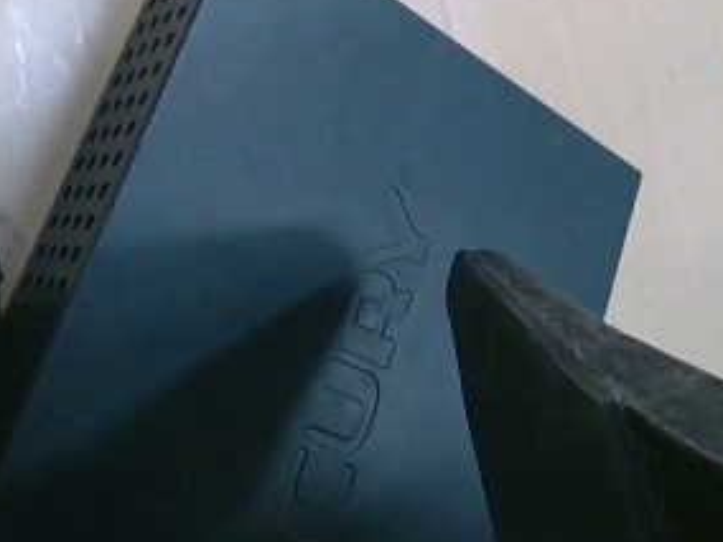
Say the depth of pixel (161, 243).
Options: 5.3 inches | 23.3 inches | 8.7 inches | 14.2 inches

5.3 inches

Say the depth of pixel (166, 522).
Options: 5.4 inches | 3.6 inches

5.4 inches

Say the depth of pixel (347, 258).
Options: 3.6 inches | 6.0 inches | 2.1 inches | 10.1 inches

6.0 inches

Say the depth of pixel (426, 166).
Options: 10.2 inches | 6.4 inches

6.4 inches

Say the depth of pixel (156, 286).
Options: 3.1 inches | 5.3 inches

5.3 inches

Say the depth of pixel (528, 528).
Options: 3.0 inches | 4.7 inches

4.7 inches

